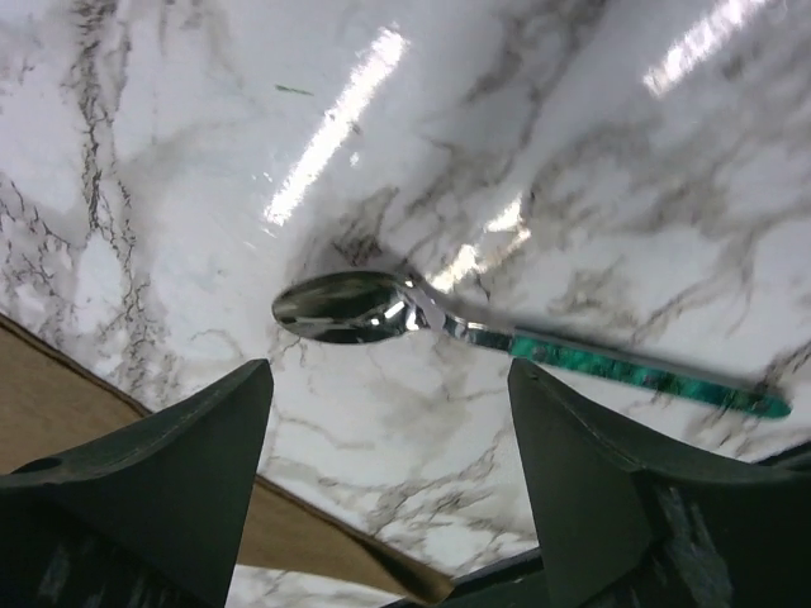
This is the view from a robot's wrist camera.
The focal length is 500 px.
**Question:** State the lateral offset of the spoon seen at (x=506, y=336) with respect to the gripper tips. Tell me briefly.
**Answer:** Roughly 1.8 in to the right for the spoon seen at (x=506, y=336).

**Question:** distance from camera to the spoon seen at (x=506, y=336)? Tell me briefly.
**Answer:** 8.1 in, roughly.

